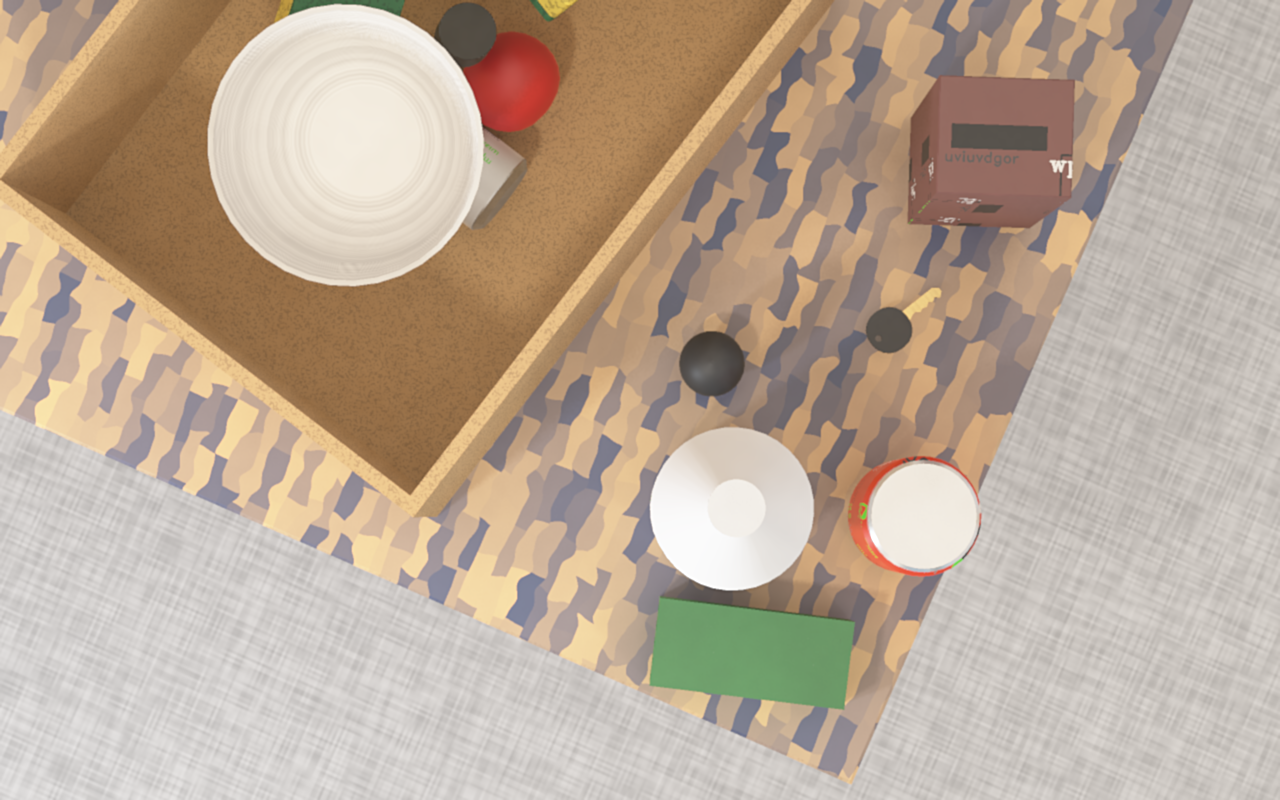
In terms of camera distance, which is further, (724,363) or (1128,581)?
(1128,581)

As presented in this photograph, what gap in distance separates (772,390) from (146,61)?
42.4 centimetres

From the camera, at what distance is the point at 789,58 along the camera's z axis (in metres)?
2.101

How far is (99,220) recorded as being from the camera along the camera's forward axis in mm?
2100

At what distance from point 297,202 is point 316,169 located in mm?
22

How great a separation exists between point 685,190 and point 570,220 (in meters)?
0.076

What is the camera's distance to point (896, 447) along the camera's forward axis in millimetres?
2099

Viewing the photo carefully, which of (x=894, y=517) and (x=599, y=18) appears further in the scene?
(x=599, y=18)

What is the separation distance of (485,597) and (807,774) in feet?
2.353

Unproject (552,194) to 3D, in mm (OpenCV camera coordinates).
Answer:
(-53, -125, 2101)

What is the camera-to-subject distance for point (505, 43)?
205.1 cm

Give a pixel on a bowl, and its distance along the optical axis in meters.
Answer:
(345, 145), 1.964 meters

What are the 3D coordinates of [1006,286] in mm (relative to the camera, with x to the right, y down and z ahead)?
(223, -69, 2102)

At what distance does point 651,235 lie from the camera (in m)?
2.081

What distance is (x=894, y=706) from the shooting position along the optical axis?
2754 millimetres

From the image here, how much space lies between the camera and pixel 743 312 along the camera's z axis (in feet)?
6.895

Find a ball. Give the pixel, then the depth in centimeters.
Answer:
[711,363], 206.0 centimeters

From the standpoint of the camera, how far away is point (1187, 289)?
9.071 feet

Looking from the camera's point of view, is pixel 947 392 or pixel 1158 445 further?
pixel 1158 445
